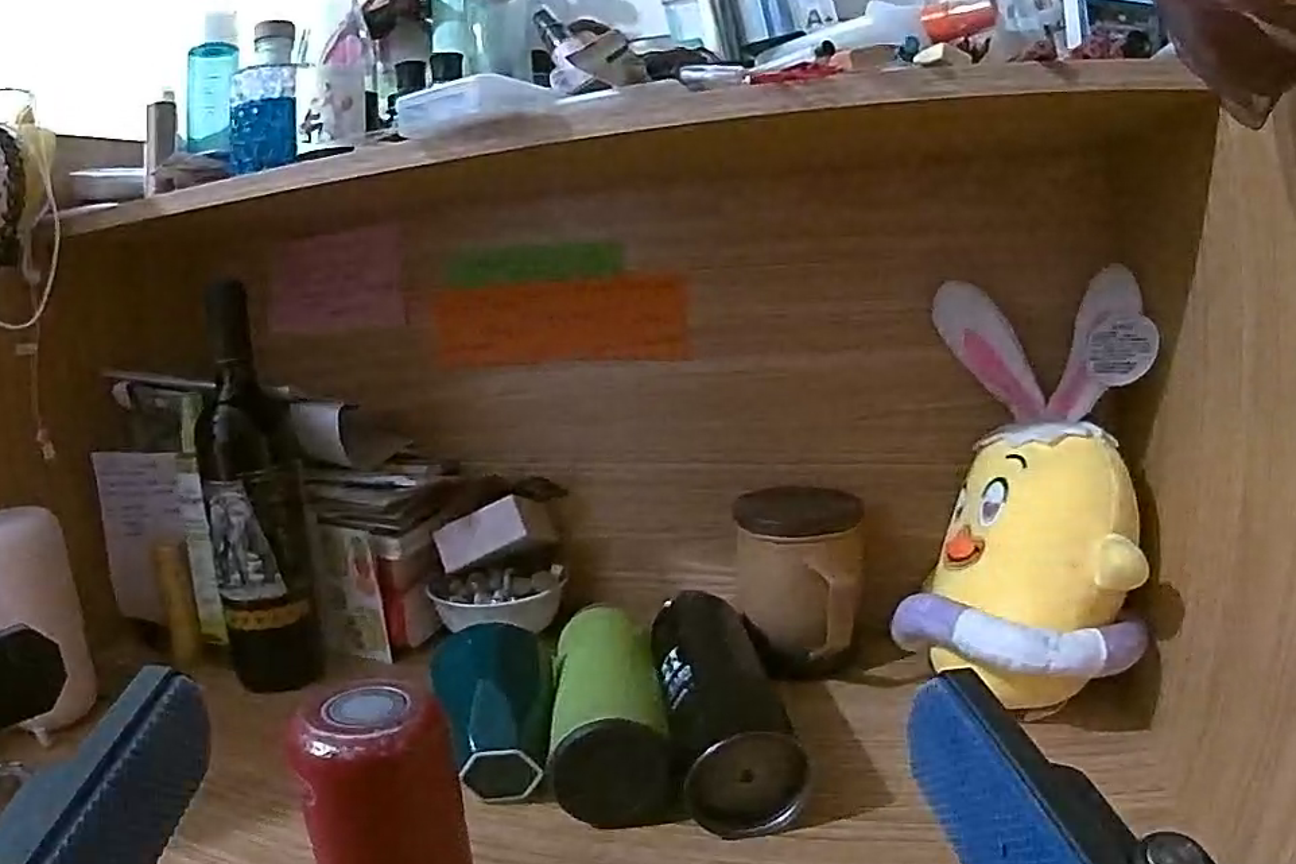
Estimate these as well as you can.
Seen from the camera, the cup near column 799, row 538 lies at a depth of 0.515 metres.
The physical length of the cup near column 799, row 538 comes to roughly 0.130 metres.
